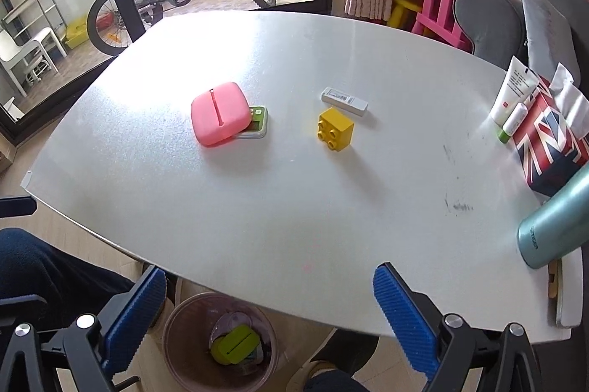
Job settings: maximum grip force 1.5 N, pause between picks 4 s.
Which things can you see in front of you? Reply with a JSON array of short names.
["white table", "pink case", "small green and white item", "yellow toy brick", "small white stick-like item", "white tube", "Union Jack patterned box", "teal bottle", "bin", "bicycle wheel", "white chair"]
camera to the yellow toy brick at (x=335, y=130) distance pls
Report lengths in centimetres. No need to be exact.
24
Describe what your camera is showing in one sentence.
A white table holds a pink case, a yellow toy brick and a few other small items, with a tube, a patterned box and a teal bottle at its right edge and a bin on the floor below.
How far is the pink flat case at (x=220, y=113) to the object at (x=344, y=95) in centimetres? No need to be exact.
15
Verify: width of the yellow toy brick at (x=335, y=130) > 1.6 centimeters? (yes/no)
yes
Find which of the round pinkish bin at (x=184, y=344) and the pink flat case at (x=220, y=113) lies farther from the camera.
round pinkish bin
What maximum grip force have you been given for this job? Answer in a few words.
1.5 N
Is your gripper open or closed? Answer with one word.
Open
